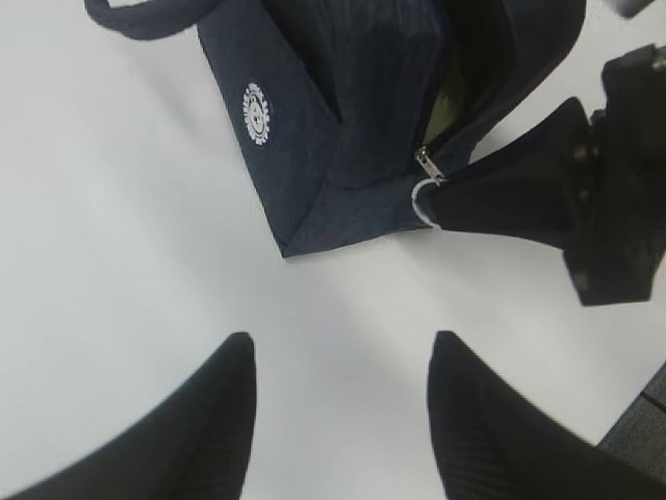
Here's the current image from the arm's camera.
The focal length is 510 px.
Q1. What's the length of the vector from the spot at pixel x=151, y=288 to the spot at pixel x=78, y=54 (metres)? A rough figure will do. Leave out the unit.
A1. 0.19

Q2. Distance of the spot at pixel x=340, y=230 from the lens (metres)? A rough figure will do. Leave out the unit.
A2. 0.30

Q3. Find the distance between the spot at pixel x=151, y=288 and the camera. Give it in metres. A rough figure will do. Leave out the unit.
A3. 0.31

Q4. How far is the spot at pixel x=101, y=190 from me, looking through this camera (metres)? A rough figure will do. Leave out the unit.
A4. 0.34

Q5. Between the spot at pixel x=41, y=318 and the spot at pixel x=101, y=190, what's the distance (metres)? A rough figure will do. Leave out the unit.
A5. 0.09

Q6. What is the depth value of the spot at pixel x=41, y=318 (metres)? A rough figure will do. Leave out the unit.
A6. 0.30

